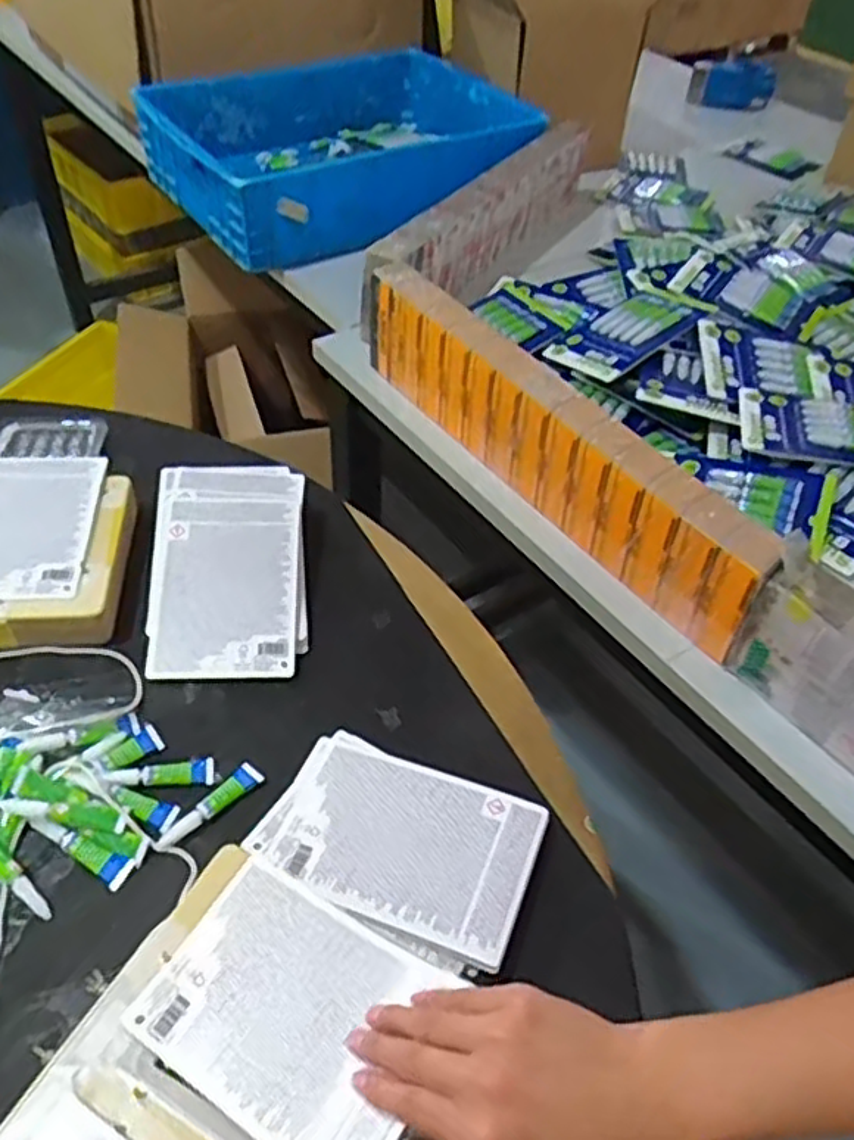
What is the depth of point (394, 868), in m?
0.571
